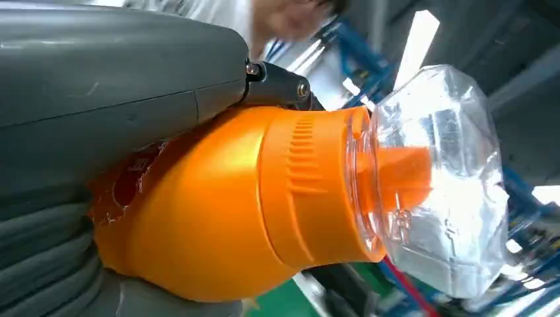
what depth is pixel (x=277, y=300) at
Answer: I'd say 24.1 inches.
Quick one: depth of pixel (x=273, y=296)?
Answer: Somewhere near 24.0 inches.
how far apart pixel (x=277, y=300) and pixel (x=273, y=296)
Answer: Close to 0.5 inches.
